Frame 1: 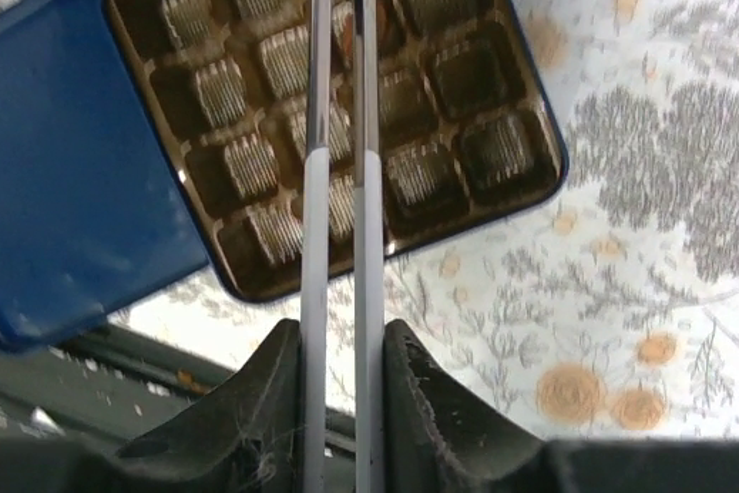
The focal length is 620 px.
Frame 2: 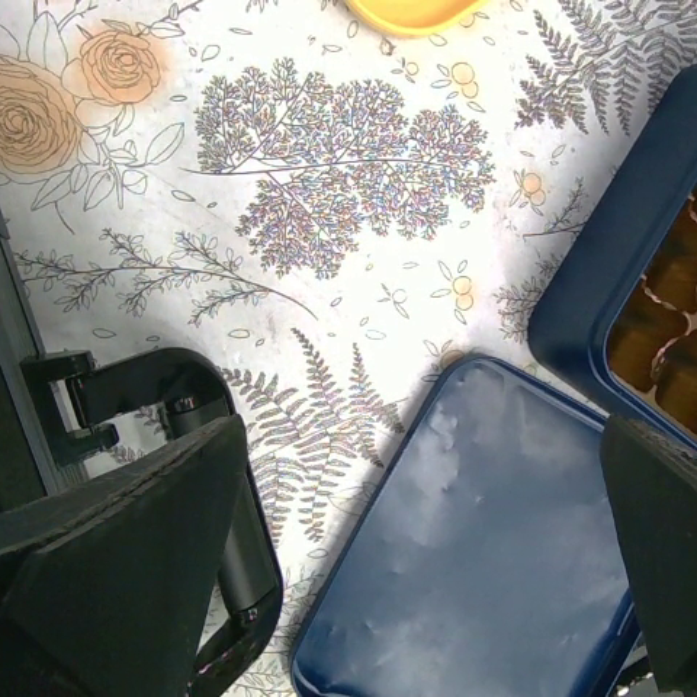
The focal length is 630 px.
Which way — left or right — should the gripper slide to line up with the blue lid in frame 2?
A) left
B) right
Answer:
B)
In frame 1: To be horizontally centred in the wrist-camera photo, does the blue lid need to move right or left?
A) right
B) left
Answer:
A)
